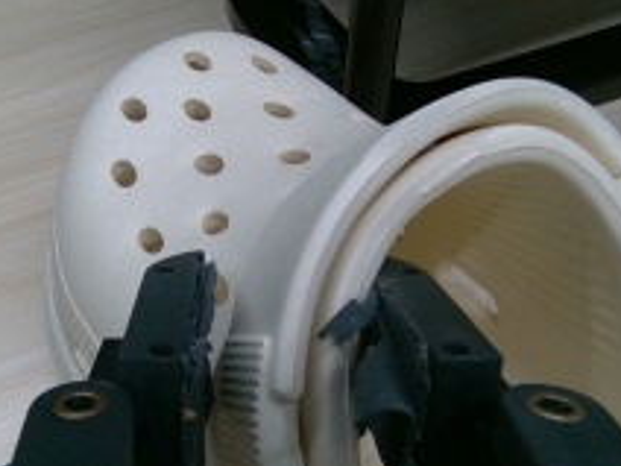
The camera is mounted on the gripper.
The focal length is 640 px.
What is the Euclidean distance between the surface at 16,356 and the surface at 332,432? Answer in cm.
Looks like 14cm.
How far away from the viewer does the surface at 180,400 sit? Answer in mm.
Approximately 75mm.
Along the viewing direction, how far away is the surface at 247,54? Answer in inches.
Approximately 7in.
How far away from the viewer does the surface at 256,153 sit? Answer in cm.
Approximately 16cm.
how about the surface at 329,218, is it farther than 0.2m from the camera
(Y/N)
N
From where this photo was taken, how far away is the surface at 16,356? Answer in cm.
Its depth is about 19cm.
